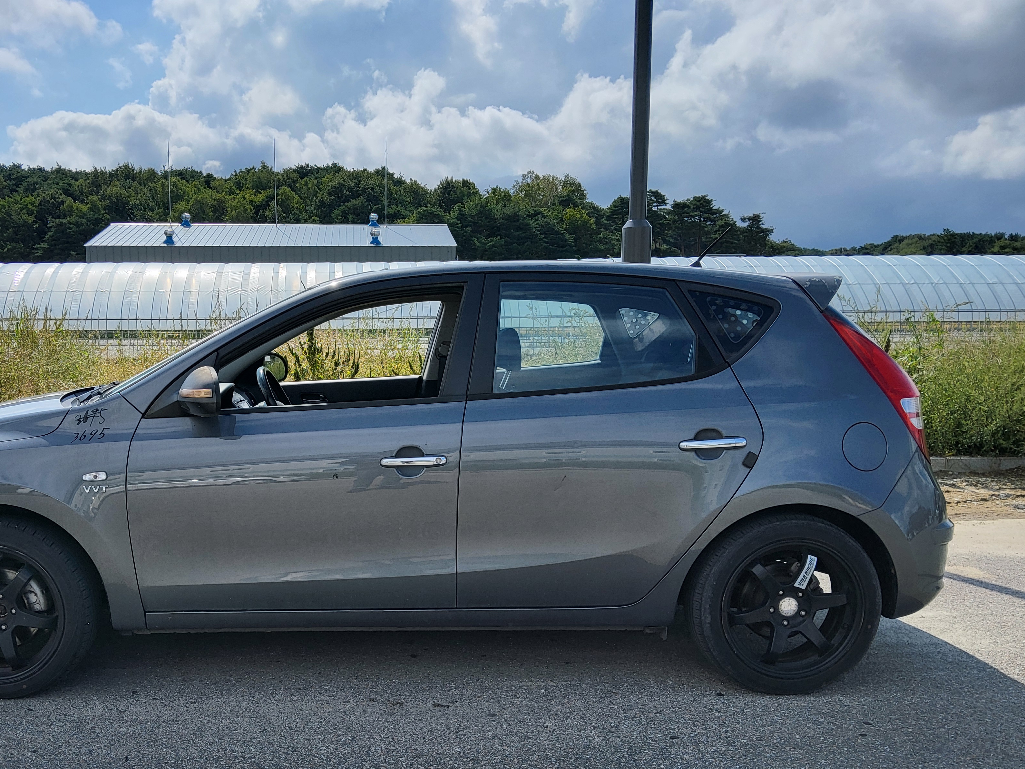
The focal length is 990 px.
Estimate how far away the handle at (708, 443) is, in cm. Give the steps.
Edges: (678, 446), (747, 442)
True size ~ 22.1 cm
Size in pixels = sqrt((747 - 678)**2 + (446 - 442)**2) = 69 px
Depth = focal length * true size / size in pixels = 990 * 22.1 / 69 = 317.1 cm
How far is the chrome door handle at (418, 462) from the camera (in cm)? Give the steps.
Edges: (380, 462), (446, 461)
True size ~ 21.4 cm
Size in pixels = sqrt((446 - 380)**2 + (462 - 461)**2) = 66 px
Depth = focal length * true size / size in pixels = 990 * 21.4 / 66 = 321.0 cm
